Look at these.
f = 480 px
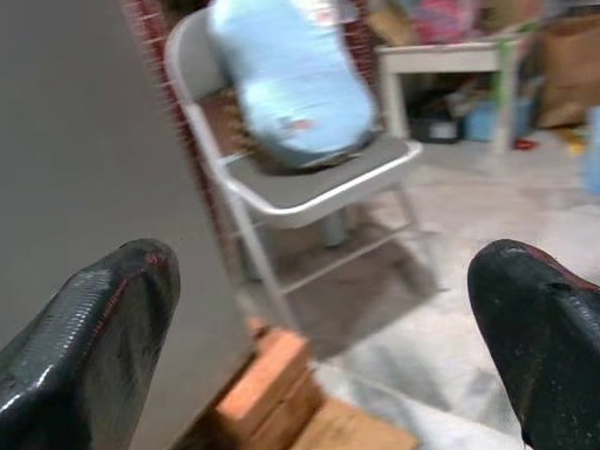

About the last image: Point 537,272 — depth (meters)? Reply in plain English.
About 0.080m.
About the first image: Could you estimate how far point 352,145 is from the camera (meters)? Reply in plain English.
Maybe 1.010m.
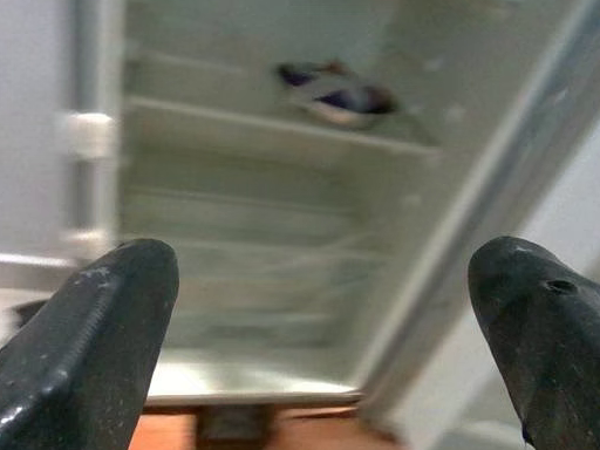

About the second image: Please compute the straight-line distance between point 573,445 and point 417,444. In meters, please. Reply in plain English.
It comes to 0.653m.
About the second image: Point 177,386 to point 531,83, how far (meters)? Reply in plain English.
Somewhere around 0.607m.
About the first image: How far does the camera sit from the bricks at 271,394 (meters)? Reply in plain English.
Maybe 0.846m.
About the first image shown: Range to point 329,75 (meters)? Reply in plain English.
Point 329,75 sits about 1.044m away.
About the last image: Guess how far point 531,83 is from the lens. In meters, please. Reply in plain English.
The camera is 0.477m from point 531,83.
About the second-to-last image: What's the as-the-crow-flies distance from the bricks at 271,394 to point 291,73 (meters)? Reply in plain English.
Somewhere around 0.649m.
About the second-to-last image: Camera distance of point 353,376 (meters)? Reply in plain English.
Maybe 1.014m.
